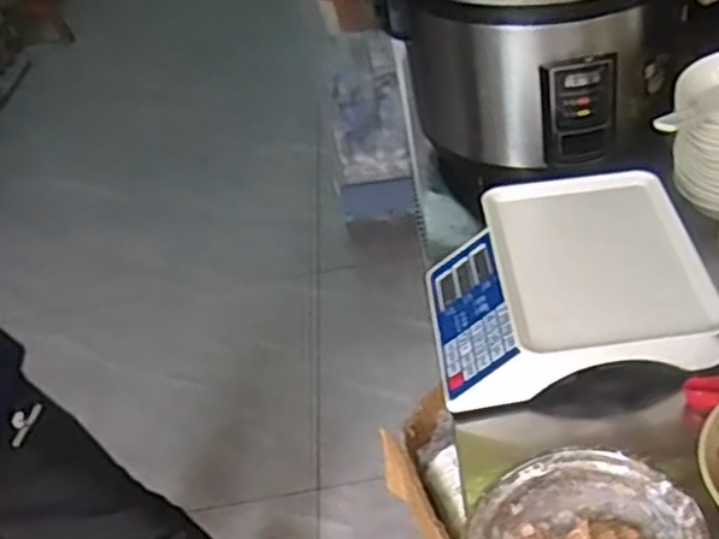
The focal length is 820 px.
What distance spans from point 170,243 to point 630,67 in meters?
1.71

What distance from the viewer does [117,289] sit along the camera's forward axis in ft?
7.56

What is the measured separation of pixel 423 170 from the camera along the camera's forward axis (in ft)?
4.06

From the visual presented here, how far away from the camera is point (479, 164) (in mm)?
1152

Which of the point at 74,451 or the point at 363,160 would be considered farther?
the point at 363,160

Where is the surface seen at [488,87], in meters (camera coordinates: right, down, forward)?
(0.174, -0.236, 1.083)

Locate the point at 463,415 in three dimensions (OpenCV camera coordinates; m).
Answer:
(0.112, 0.155, 0.854)

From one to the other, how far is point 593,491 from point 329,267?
1.63 meters

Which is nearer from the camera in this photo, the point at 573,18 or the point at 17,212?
the point at 573,18

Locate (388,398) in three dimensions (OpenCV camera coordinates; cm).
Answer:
(7.9, 31.3, 197.1)

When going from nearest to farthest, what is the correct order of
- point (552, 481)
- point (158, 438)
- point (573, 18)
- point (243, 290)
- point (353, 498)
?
point (552, 481) → point (573, 18) → point (353, 498) → point (158, 438) → point (243, 290)

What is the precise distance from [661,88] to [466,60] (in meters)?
0.25

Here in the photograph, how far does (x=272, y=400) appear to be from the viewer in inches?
80.10

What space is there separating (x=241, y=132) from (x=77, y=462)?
1.76m

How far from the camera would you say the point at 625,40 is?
39.53 inches

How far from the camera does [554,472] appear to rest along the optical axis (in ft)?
2.38

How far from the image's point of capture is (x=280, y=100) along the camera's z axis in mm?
2779

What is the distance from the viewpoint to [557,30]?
1013mm

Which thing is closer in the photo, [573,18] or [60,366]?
[573,18]

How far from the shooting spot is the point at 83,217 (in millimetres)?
2633

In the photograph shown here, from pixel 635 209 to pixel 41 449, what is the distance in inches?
30.65

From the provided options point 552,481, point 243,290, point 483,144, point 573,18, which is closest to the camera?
point 552,481

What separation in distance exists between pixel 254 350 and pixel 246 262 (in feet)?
1.14
